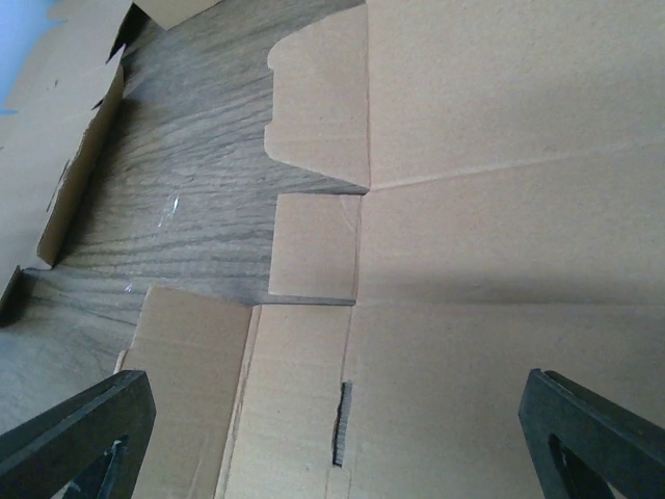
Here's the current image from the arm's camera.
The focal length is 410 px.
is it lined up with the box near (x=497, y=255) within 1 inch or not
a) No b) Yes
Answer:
a
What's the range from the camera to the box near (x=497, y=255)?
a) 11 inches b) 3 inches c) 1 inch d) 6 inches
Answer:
d
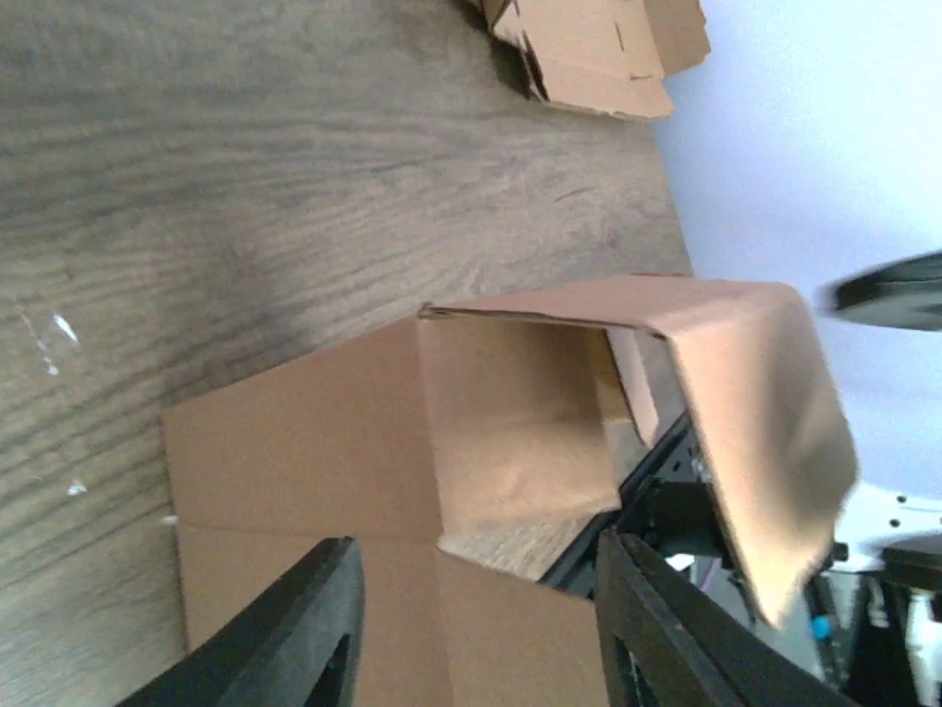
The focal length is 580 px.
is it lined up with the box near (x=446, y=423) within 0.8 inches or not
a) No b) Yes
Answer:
b
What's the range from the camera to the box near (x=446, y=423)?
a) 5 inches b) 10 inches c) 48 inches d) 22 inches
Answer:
a
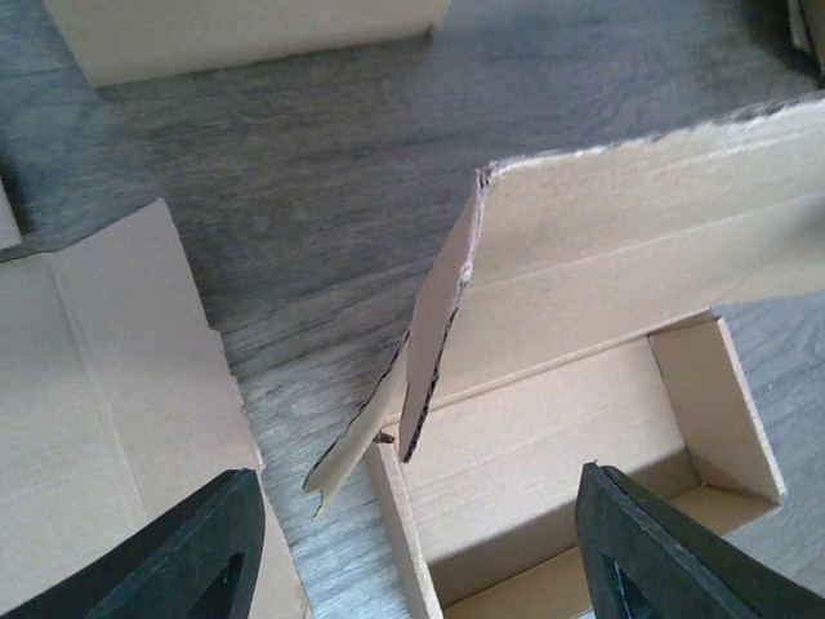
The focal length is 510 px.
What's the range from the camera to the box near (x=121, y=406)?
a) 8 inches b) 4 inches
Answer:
a
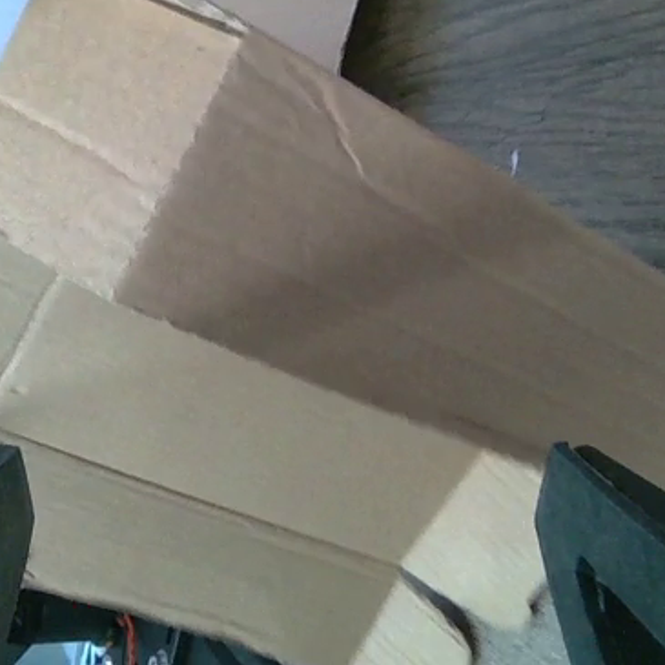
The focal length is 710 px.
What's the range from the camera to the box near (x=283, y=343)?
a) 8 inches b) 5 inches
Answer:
b
